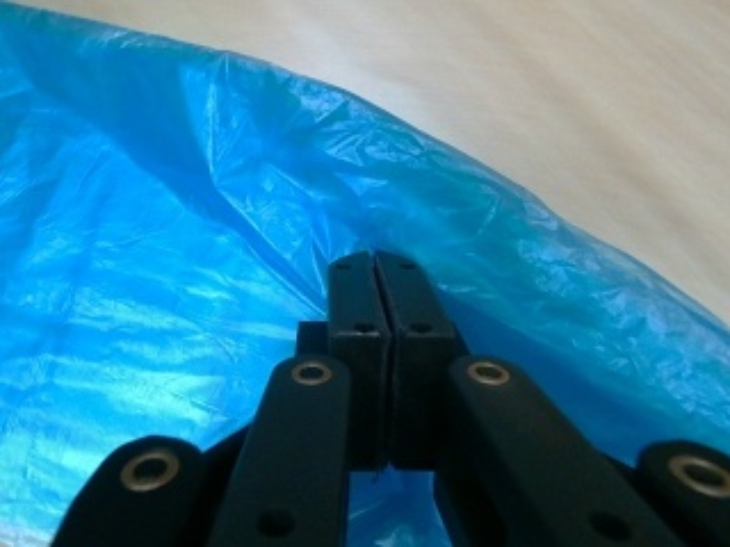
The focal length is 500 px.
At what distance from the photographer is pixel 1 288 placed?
0.10m

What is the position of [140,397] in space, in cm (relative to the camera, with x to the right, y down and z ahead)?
(-4.7, 2.6, 10.1)

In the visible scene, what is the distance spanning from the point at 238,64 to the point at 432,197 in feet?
0.17

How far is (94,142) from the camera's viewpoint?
11.4cm

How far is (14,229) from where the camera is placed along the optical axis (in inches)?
4.24

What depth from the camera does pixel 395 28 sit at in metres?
0.13

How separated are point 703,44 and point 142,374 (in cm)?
16.2

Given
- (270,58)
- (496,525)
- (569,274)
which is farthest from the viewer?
(270,58)

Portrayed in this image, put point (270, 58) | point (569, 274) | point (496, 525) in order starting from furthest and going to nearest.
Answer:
1. point (270, 58)
2. point (569, 274)
3. point (496, 525)

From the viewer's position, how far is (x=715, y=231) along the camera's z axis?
0.12 meters

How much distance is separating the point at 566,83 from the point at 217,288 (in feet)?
0.34

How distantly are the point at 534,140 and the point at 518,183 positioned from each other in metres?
0.02

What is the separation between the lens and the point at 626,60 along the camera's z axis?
13.5 centimetres

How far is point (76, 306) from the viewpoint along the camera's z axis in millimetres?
104

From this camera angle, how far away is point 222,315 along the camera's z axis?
104 millimetres

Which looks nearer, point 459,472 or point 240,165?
point 459,472

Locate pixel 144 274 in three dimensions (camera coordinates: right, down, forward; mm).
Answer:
(-49, 0, 107)

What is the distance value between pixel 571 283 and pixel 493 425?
1.74 inches

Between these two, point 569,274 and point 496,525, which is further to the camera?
point 569,274

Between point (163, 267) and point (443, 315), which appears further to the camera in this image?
point (163, 267)

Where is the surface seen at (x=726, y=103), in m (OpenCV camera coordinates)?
(0.091, -0.043, 0.133)

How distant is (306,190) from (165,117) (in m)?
0.04

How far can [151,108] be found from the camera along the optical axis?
0.351 ft
